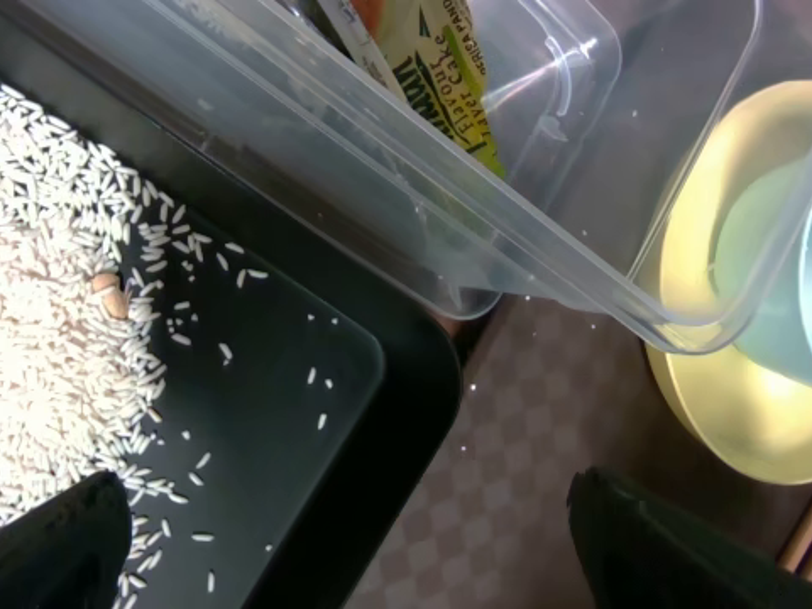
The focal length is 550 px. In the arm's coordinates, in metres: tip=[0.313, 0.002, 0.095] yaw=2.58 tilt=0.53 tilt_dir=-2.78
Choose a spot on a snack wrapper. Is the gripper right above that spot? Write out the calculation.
Snack wrapper: at (440, 76)
Where the gripper would land: (243, 388)
Error right in the image ≈ 0.061 m
Error up in the image ≈ 0.107 m
Image right, in the arm's axes = (cos(yaw), sin(yaw)) = (cos(2.58), sin(2.58)) = (-0.846, 0.533)
Image up, in the arm's axes = (-sin(yaw), cos(yaw)) = (-0.533, -0.846)
Move = error right × image right + error up × image up = 0.061 × (-0.846, 0.533) + 0.107 × (-0.533, -0.846) = (-0.109, -0.058) m
New position = tip + move = (0.313, 0.002) + (-0.109, -0.058) = (0.204, -0.056) m
Distance to move = √((-0.109)² + (-0.058)²) = 0.123 m
Lined up (within 0.02 m)? 0.123 ≥ 0.02, so no
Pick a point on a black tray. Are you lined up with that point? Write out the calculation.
Black tray: at (307, 381)
Where the gripper would land: (243, 388)
Error right in the image ≈ 0.023 m
Error up in the image ≈ 0.001 m
Image right, in the arm's axes = (cos(yaw), sin(yaw)) = (cos(2.58), sin(2.58)) = (-0.846, 0.533)
Image up, in the arm's axes = (-sin(yaw), cos(yaw)) = (-0.533, -0.846)
Move = error right × image right + error up × image up = 0.023 × (-0.846, 0.533) + 0.001 × (-0.533, -0.846) = (-0.020, 0.011) m
New position = tip + move = (0.313, 0.002) + (-0.020, 0.011) = (0.293, 0.013) m
Distance to move = √((-0.020)² + 0.011²) = 0.023 m
Lined up (within 0.02 m)? 0.023 ≥ 0.02, so no
